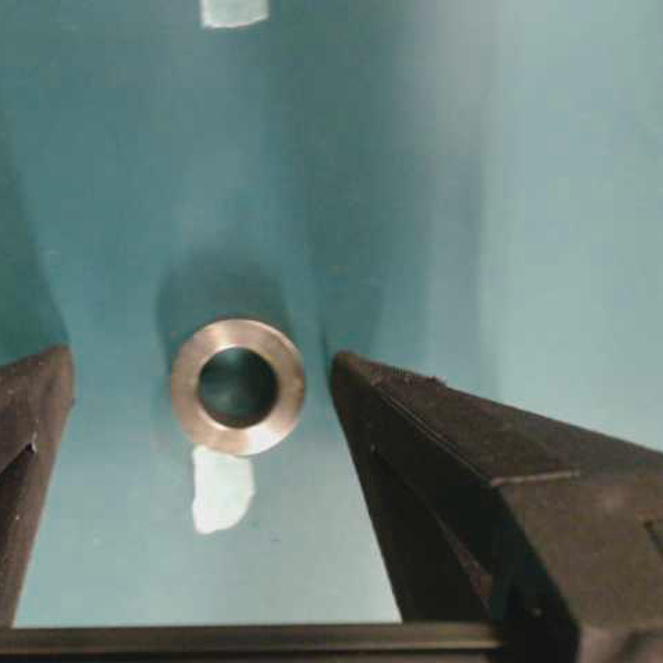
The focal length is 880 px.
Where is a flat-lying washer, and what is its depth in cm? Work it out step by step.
Location: (235, 386)
Edges: (221, 451), (253, 321)
Span in the image = √((253 − 221)² + (451 − 321)²) = 134 px
Physical span ≈ 2.5 cm
Depth = focal length × physical span / span in the image = 880 × 2.5 / 134 = 16.4 cm
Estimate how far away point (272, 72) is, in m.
0.162
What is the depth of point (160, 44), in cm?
16.1
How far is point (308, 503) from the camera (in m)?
0.173
